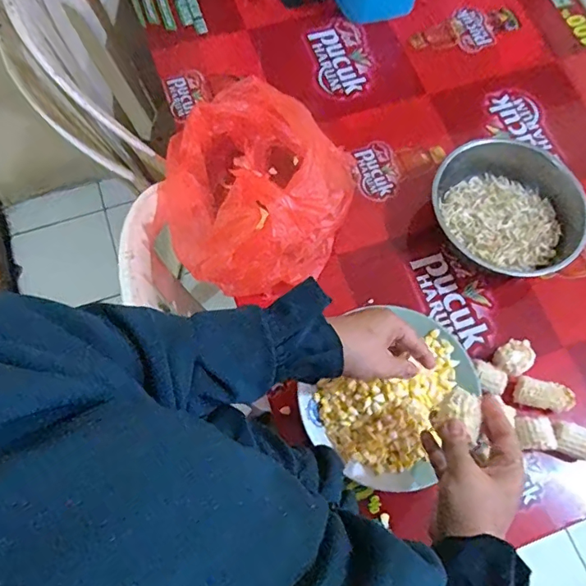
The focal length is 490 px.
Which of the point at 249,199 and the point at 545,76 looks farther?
the point at 545,76

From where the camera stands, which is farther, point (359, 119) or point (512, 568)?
point (359, 119)

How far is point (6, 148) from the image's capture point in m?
1.455

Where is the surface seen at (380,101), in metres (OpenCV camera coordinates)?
(0.136, -0.299, 0.763)

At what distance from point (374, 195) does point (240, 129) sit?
210 millimetres

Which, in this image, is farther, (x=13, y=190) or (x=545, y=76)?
(x=13, y=190)

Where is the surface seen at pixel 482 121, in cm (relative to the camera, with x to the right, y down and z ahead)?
(29.0, -26.2, 75.0)

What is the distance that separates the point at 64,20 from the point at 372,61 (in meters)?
0.506

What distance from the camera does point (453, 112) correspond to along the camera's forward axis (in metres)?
0.759

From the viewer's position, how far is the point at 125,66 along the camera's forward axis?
95.8cm

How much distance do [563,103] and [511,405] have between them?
491 millimetres

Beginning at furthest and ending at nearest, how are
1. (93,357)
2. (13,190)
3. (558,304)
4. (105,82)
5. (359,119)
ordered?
(13,190)
(105,82)
(359,119)
(558,304)
(93,357)

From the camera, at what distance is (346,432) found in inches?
21.24

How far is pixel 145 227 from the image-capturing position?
1.933ft

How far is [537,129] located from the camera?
75.0 cm

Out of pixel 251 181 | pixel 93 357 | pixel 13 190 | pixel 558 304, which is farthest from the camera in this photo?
pixel 13 190

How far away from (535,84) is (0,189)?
4.964 ft

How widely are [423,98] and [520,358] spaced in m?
0.432

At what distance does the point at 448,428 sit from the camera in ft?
1.459

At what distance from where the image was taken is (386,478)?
0.526m

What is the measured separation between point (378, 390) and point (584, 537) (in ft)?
3.686

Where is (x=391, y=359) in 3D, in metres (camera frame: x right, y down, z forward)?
(0.088, 0.060, 0.436)

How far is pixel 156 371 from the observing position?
0.350m
